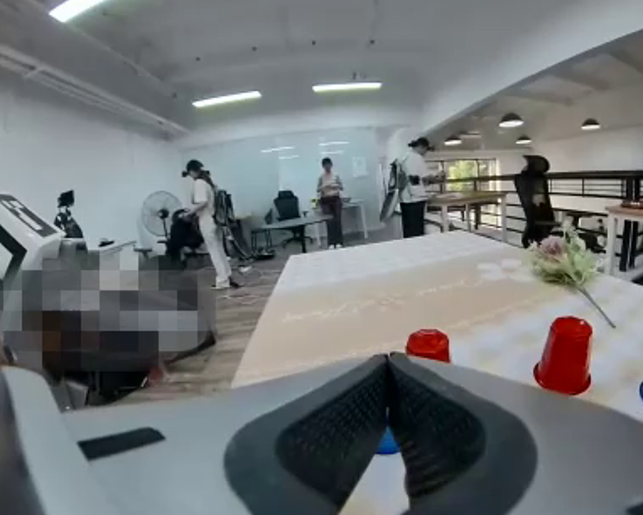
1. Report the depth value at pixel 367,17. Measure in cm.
277.7 cm, roughly.
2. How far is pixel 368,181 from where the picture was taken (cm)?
Pixel 368,181 sits about 477.9 cm away.
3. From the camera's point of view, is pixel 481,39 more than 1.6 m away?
Yes
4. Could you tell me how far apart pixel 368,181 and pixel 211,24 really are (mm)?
That's roughly 3723 mm.
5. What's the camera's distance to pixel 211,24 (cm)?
About 284.2 cm from the camera.
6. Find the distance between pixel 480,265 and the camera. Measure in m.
0.615 m.
